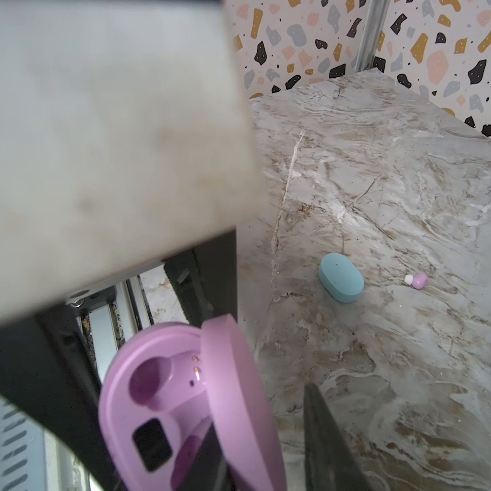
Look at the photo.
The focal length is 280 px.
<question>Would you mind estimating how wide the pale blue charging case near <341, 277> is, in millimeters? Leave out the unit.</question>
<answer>57</answer>
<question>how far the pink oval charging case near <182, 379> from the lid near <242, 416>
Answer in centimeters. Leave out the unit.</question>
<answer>3.7</answer>
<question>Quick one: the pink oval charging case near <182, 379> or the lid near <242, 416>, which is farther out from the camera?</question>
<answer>pink oval charging case</answer>
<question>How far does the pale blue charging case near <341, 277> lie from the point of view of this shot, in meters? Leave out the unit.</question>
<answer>0.327</answer>
